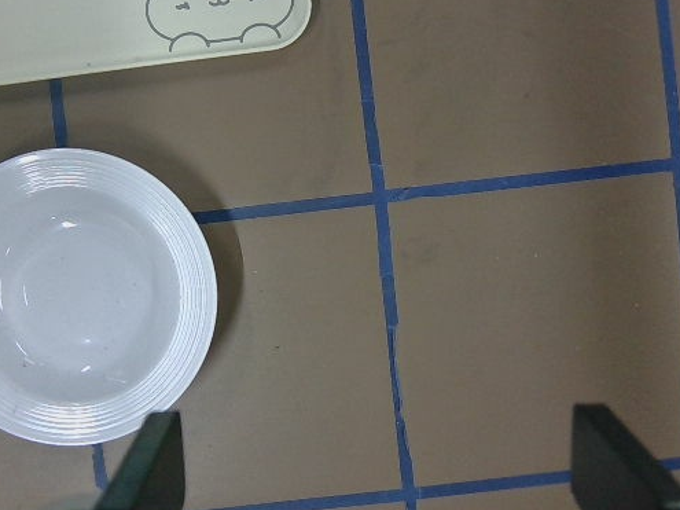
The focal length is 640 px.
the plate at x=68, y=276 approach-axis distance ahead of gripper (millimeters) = 337
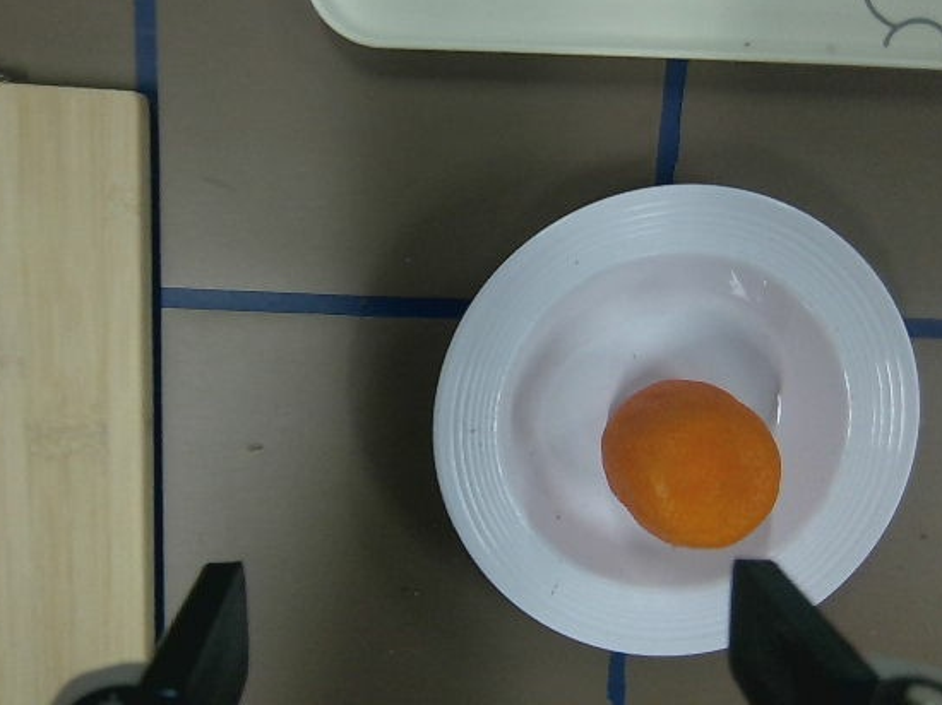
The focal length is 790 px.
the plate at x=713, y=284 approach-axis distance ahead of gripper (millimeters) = 211
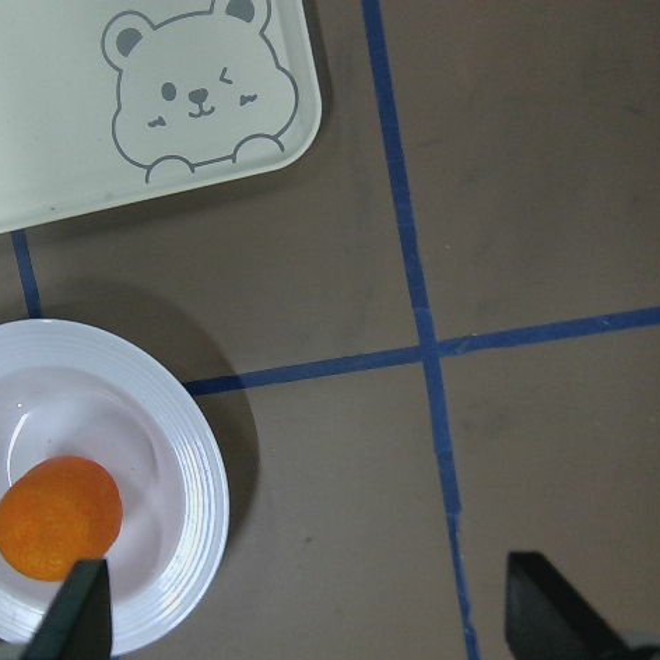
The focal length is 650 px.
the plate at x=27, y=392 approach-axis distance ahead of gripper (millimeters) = 258
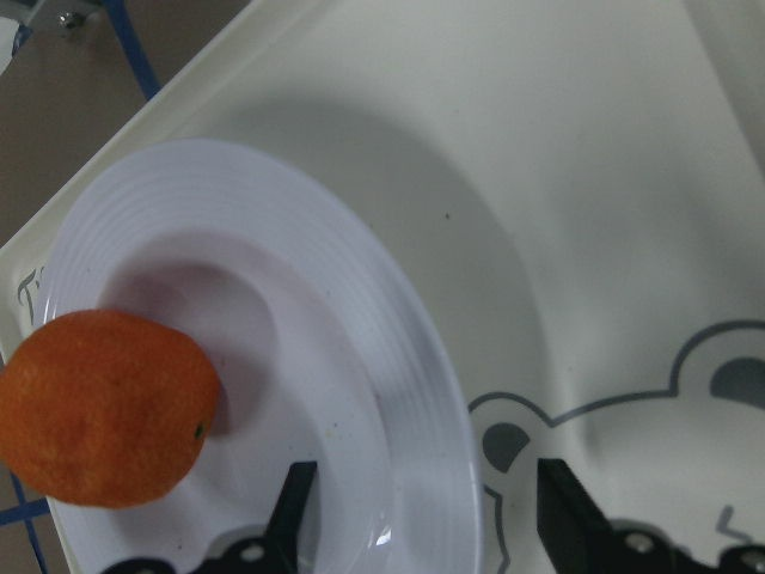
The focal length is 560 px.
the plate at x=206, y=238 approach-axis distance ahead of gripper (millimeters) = 51
